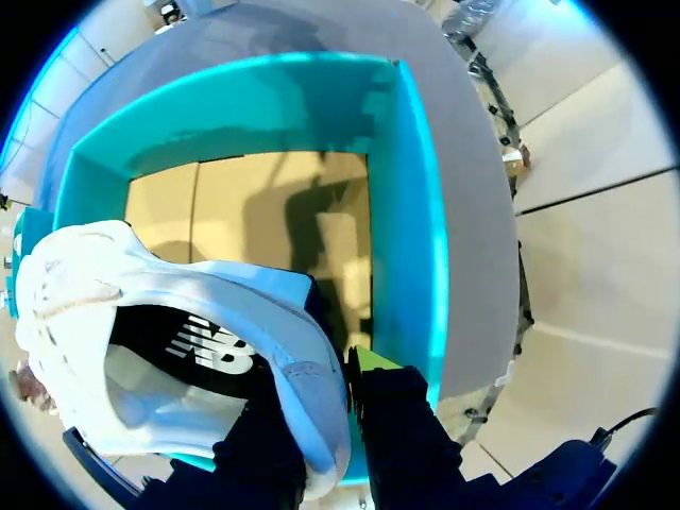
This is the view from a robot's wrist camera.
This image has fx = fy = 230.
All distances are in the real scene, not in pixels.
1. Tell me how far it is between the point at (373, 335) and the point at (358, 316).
Around 28 mm.
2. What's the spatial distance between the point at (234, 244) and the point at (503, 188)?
Around 380 mm.
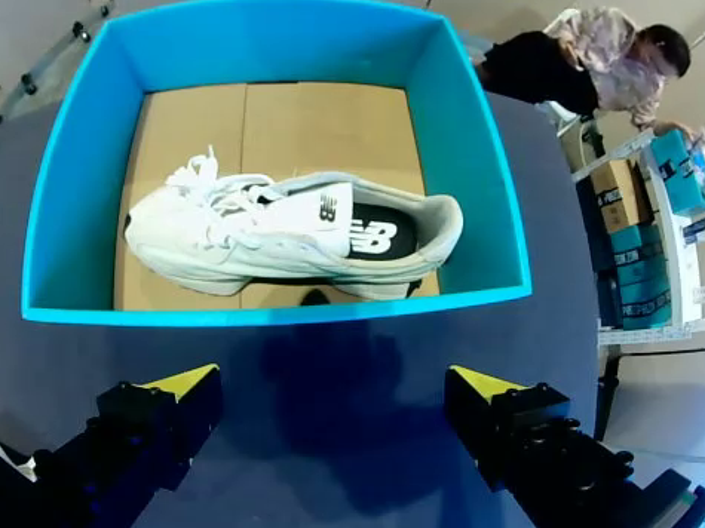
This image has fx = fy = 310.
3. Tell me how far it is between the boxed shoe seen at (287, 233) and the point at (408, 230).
Around 129 mm.
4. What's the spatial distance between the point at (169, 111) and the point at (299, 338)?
Around 311 mm.
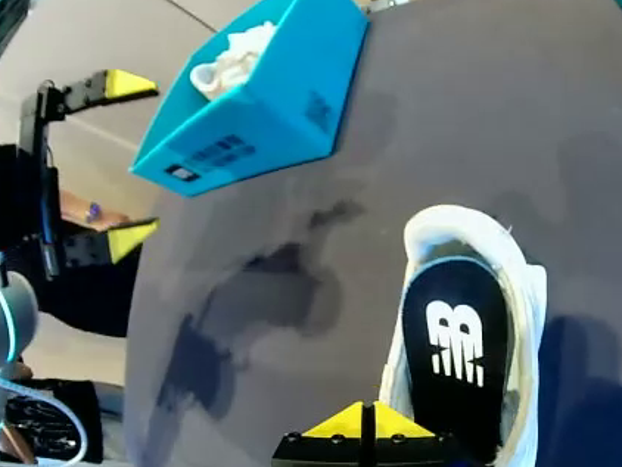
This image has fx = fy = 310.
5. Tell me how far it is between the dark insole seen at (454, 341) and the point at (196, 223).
Around 496 mm.
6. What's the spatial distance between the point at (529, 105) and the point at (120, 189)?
Around 1718 mm.
